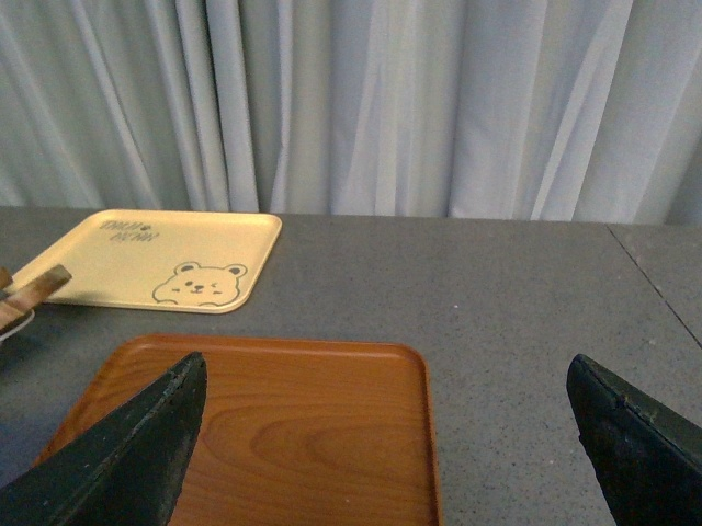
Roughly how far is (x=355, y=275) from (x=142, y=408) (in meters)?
0.479

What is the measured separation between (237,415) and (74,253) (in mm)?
399

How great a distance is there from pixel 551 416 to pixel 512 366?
0.060 metres

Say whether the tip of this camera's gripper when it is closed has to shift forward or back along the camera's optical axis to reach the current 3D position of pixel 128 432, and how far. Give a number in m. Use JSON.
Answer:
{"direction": "back", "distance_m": 0.028}

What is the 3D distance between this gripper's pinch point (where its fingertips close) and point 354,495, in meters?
0.257

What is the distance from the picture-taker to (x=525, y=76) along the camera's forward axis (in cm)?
52.4

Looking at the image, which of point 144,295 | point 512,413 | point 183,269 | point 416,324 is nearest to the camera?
point 512,413

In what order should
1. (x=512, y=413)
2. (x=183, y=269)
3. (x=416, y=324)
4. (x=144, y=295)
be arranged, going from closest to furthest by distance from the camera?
(x=512, y=413), (x=416, y=324), (x=144, y=295), (x=183, y=269)

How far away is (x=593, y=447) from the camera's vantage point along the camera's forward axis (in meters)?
0.089

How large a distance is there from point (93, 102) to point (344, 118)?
0.371 metres

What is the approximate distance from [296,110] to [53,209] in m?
0.456

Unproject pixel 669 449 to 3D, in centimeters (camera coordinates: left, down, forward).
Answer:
(-5.2, 3.0, 7.1)

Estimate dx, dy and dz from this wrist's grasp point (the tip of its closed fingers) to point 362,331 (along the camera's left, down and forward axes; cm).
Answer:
(-0.4, 4.5, 36.5)

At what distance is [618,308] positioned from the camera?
1.620 ft

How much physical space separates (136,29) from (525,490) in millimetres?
681

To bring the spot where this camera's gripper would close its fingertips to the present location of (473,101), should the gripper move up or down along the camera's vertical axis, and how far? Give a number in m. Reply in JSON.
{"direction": "up", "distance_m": 0.239}

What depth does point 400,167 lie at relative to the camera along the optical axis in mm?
636

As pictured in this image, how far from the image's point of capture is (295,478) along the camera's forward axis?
0.326m

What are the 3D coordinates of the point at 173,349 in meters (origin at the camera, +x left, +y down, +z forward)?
(0.182, 0.083, 0.446)

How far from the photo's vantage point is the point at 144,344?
449mm

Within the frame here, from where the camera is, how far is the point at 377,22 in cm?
51.8

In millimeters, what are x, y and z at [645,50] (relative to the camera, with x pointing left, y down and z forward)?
(-350, -259, 515)

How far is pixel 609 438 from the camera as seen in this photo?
0.278 ft

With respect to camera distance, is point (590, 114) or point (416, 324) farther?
point (590, 114)

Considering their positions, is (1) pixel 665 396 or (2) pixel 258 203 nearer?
(1) pixel 665 396

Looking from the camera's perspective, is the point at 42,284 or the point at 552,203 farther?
the point at 552,203

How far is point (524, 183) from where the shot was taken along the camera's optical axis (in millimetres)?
623
